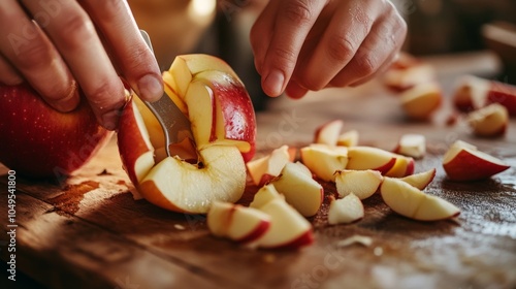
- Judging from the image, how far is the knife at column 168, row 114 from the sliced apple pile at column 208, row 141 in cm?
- About 2.6 cm, straight-line.
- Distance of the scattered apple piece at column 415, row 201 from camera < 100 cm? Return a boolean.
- True
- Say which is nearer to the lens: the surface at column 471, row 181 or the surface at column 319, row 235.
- The surface at column 319, row 235, it seems.
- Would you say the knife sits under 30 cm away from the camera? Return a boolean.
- False
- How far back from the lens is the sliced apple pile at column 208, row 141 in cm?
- I'd say 46.5 cm.
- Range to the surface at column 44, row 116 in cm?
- Looks like 47.7 cm.
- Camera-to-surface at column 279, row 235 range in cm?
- Maybe 39.9 cm.
